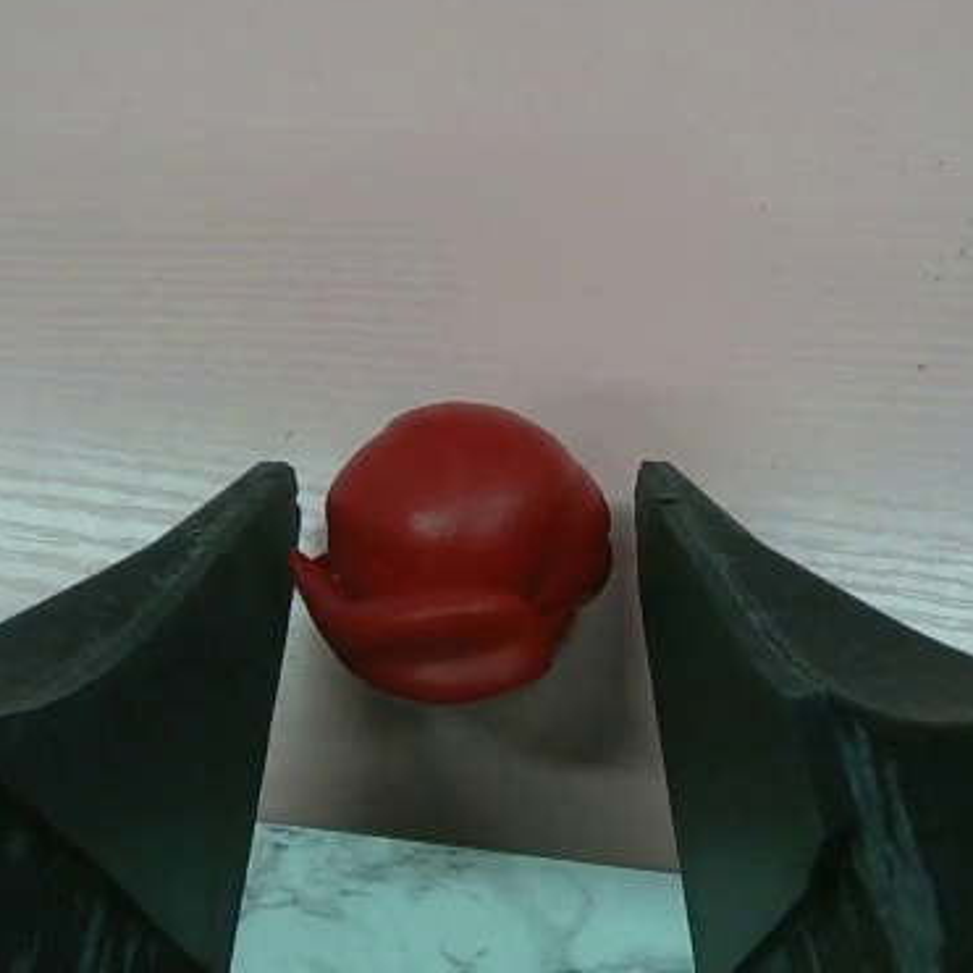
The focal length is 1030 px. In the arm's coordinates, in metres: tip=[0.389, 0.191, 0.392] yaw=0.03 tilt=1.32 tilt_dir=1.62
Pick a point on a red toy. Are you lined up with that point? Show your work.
Red toy: pixel (460, 567)
Spot straight below the gripper: (463, 485)
Offset right in the picture ≈ 0.003 m
Offset up in the picture ≈ -0.019 m
Picture right, in the arm's axes = (cos(yaw), sin(yaw)) = (cos(0.03), sin(0.03)) = (1.000, 0.030)
Picture up, in the arm's axes = (-sin(yaw), cos(yaw)) = (-0.030, 1.000)
Move = offset right · picture right + offset up · picture up = 0.003 · (1.000, 0.030) + (-0.019) · (-0.030, 1.000) = (0.004, -0.019) m
Goal = tip + move = (0.389, 0.191) + (0.004, -0.019) = (0.393, 0.172) m
Length of the move = √(0.004² + (-0.019)²) = 0.019 m
Lined up (within 0.02 m)? 0.019 < 0.02, so yes
